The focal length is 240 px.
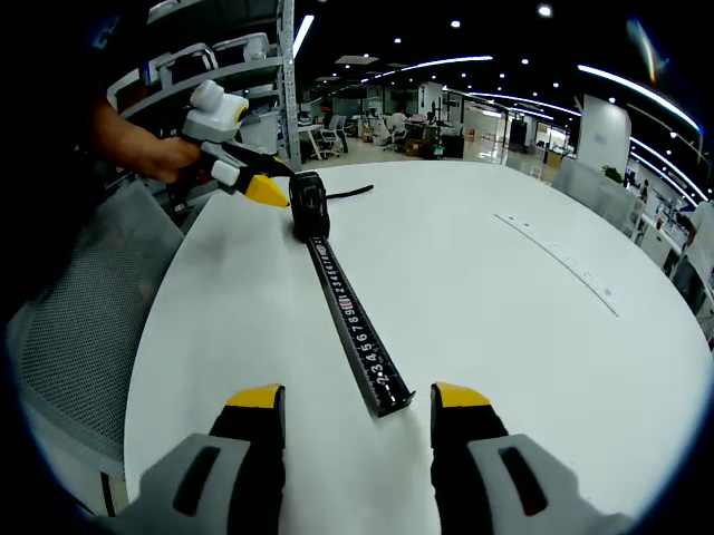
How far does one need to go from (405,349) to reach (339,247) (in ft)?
0.538

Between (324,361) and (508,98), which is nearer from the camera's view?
(324,361)

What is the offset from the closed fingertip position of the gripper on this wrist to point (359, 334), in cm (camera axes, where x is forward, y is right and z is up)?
(5.3, -0.5, 1.6)

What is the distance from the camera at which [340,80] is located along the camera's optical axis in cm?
477.7

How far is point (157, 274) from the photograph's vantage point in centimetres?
28.4

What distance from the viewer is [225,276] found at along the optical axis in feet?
0.847

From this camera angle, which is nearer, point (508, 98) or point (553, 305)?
point (553, 305)

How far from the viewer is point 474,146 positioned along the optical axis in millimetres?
4583

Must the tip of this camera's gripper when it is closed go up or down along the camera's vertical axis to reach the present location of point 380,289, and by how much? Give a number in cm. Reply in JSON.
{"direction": "up", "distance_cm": 4.8}

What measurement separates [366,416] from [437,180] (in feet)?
1.858

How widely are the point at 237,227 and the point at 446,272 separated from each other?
339 mm

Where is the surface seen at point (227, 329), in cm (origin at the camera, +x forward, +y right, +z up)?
(19.6, -12.9, -5.1)

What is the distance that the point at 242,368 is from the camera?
16.6cm

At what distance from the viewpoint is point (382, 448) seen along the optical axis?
122 mm

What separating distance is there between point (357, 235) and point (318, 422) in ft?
0.801

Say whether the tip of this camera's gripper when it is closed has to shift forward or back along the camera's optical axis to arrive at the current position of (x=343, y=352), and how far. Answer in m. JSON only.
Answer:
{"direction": "forward", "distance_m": 0.056}

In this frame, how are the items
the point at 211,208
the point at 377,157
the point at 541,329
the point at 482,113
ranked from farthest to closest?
the point at 482,113 → the point at 377,157 → the point at 211,208 → the point at 541,329

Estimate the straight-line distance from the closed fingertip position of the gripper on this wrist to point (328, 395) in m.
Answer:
0.045

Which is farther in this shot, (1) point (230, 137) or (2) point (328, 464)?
(1) point (230, 137)

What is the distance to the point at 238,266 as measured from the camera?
0.898 feet

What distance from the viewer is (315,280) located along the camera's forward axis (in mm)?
250

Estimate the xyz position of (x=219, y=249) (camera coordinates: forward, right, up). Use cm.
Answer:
(31.1, -21.6, 4.1)

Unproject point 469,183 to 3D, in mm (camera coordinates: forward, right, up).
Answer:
(550, 288, 248)

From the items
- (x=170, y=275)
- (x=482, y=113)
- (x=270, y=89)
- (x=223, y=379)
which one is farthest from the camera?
(x=482, y=113)

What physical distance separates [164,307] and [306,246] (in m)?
0.207

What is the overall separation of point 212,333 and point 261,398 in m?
0.145

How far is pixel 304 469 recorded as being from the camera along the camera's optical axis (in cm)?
10.8
